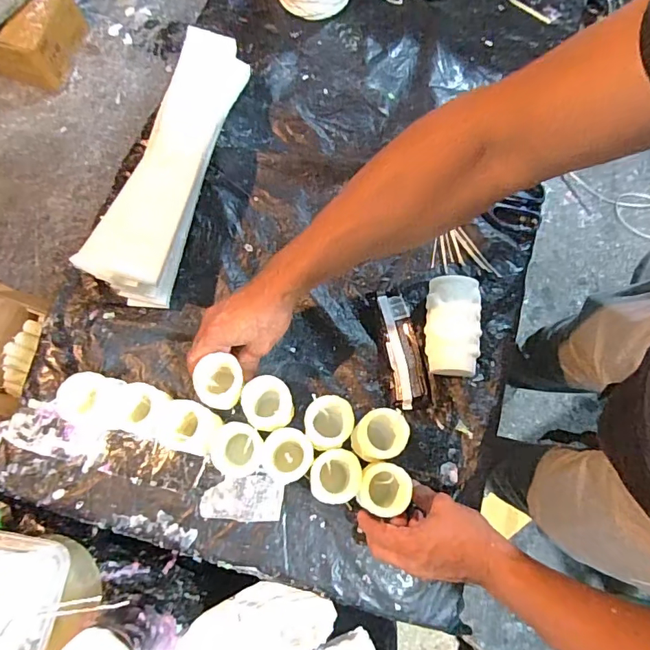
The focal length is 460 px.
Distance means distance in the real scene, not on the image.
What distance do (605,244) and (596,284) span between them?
0.140m

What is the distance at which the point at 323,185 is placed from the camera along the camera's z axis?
67.7 centimetres

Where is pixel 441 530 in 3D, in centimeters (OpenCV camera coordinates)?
(12.0, 21.2, 47.3)

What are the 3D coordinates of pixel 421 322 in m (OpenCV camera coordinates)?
(0.130, -0.003, 0.618)

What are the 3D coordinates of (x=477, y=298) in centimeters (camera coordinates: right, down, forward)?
(19.2, -3.3, 58.0)

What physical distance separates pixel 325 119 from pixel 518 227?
33.1 centimetres

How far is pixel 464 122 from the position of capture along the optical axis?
0.340m

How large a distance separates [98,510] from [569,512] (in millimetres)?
582

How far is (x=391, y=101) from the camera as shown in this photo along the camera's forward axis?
714 mm

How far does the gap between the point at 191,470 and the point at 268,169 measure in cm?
43.4

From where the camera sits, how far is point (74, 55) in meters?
1.697

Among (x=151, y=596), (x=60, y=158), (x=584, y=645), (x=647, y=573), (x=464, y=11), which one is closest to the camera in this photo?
(x=584, y=645)

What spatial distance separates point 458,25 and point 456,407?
2.017 feet

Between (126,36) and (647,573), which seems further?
(126,36)

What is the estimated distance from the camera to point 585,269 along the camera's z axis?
4.758ft

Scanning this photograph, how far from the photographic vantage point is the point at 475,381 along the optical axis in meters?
0.607

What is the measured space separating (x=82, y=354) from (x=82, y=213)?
1132 millimetres

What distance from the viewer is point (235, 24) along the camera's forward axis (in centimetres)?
74.8

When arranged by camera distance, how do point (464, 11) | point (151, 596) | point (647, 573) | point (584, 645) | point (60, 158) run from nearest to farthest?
point (584, 645) < point (647, 573) < point (151, 596) < point (464, 11) < point (60, 158)

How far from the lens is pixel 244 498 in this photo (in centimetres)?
55.5

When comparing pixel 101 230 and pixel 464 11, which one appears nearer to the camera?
pixel 101 230

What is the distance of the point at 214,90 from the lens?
63.3cm

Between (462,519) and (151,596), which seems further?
(151,596)
